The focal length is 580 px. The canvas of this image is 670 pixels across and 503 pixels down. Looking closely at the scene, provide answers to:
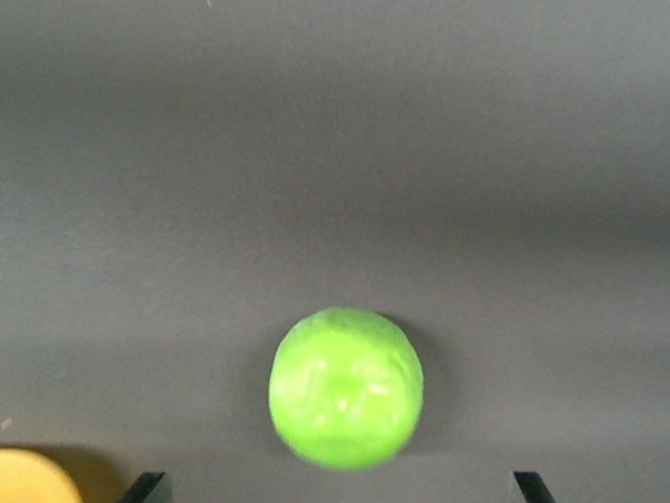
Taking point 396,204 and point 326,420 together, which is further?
point 396,204

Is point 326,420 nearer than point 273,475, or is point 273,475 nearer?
point 326,420

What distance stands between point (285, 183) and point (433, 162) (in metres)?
0.079

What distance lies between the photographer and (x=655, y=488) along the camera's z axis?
29.4cm

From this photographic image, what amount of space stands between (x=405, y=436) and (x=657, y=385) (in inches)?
6.07

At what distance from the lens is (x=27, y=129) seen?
317 mm

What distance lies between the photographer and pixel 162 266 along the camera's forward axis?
31.2 cm

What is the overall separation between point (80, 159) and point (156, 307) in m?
0.088

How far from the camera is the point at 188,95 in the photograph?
313 mm

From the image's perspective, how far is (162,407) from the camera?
1.014ft

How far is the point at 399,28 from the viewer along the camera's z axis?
309 millimetres

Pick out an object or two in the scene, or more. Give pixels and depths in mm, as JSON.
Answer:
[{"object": "apple", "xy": [347, 386], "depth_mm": 233}]

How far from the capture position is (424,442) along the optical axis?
30.1 centimetres

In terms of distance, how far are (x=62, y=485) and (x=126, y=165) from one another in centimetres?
16.9

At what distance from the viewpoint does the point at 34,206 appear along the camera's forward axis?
0.315 meters

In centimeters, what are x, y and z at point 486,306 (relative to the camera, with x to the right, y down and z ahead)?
(8.1, 2.9, 30.2)

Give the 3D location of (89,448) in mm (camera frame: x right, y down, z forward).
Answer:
(-133, 107, 310)
